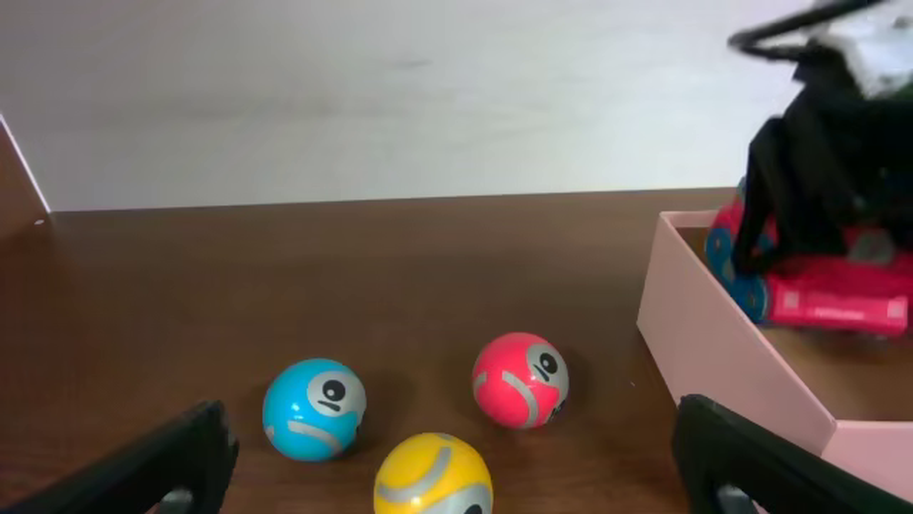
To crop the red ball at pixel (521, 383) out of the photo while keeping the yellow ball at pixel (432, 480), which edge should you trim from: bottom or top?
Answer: Top.
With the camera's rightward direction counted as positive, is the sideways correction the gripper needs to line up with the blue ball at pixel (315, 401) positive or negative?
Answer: Negative.
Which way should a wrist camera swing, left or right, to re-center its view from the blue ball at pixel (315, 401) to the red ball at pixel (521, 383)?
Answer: Right.
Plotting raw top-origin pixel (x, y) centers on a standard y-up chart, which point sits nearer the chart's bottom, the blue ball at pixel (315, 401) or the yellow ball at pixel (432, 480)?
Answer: The blue ball.
